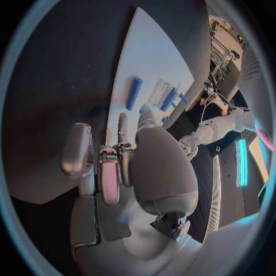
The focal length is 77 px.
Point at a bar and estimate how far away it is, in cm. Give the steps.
Position in the image: (134, 92)
Endpoints: (127, 109), (138, 77)
Size in pixels = √((138 − 127)² + (109 − 77)²) = 34 px
Physical size ≈ 5.0 cm
Distance = focal length × physical size ÷ size in pixels = 77 × 5.0 ÷ 34 = 11.3 cm
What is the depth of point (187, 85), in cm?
27.1
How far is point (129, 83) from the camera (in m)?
0.114
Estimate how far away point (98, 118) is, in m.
0.127
